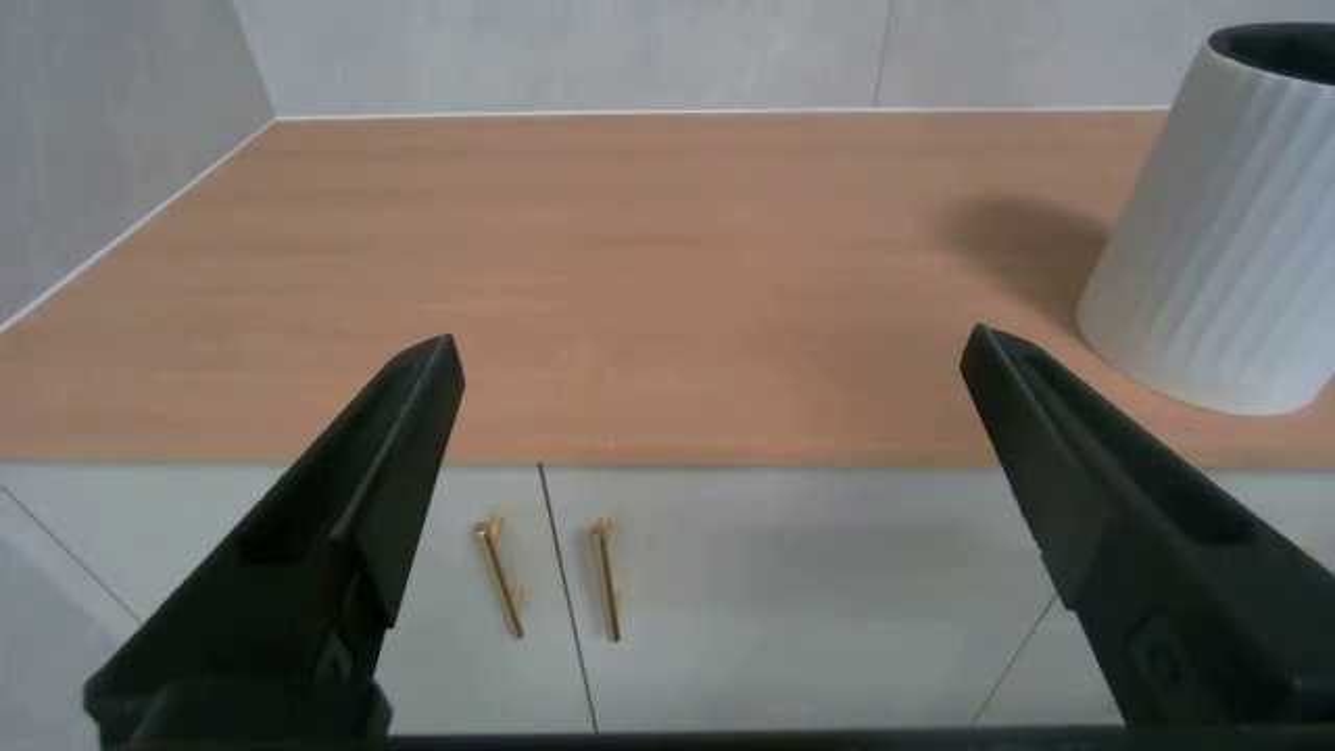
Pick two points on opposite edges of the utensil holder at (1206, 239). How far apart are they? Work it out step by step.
Real size ≈ 22.8 cm
Edge pixels: (1206, 40), (1206, 407)
Apparent size = 407 - 40 = 367 px
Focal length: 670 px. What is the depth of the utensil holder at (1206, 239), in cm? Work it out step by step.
Depth = focal length * real size / apparent size = 670 * 22.8 / 367 = 41.6 cm
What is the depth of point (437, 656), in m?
0.65
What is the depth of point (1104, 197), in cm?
69.7
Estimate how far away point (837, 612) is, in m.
0.59
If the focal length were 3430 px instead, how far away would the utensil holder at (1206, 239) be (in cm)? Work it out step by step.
Depth = focal length * real size / apparent size = 3430 * 22.8 / 367 = 213.1 cm
